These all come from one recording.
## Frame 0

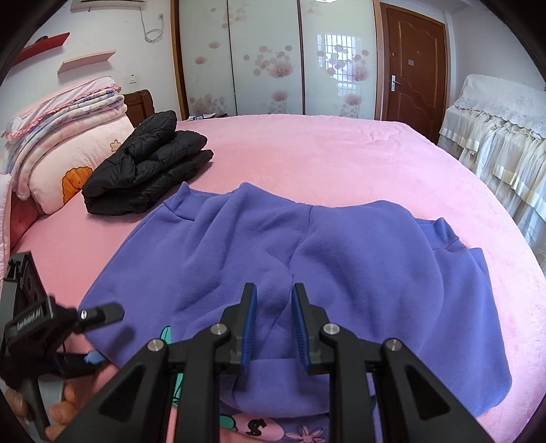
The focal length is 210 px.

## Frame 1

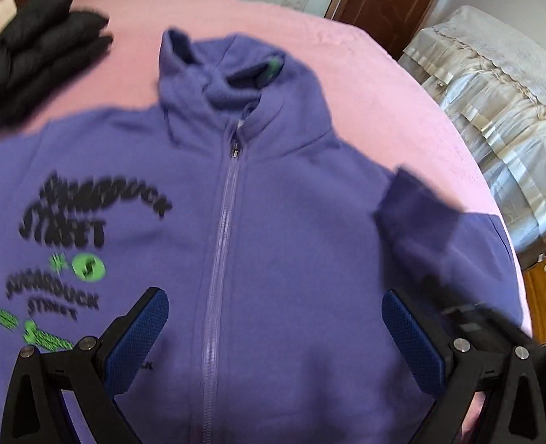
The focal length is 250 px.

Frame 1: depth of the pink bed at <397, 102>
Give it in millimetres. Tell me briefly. I'd estimate 470 mm.
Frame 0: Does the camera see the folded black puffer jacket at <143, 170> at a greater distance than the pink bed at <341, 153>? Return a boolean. False
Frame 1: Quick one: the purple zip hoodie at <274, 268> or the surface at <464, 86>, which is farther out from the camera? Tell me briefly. The surface at <464, 86> sits farther back.
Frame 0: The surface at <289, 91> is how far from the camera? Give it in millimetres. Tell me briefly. Estimated at 1537 mm.
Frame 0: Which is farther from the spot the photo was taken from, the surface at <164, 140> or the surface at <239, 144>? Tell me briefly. The surface at <239, 144> is more distant.
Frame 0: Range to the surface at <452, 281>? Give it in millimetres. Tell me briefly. Roughly 155 mm.
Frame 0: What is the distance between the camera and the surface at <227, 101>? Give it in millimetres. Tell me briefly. It's about 1702 mm away.
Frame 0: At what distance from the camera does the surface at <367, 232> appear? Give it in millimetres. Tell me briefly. Approximately 198 mm.
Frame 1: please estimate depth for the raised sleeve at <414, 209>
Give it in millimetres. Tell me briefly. Roughly 207 mm.
